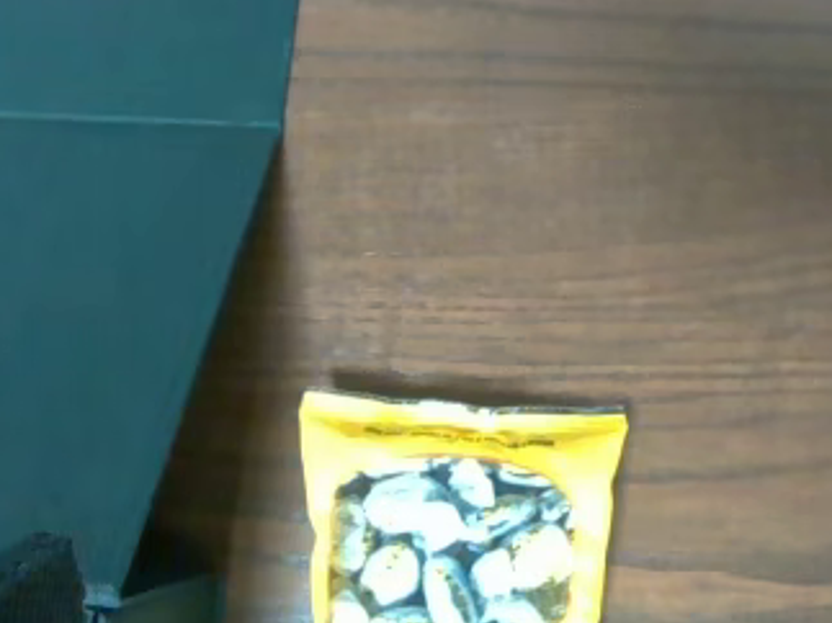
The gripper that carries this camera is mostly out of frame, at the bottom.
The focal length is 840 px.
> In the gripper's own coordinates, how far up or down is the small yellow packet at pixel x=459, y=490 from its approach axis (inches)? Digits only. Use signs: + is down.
4.0
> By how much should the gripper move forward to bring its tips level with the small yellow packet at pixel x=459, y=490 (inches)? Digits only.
5.8
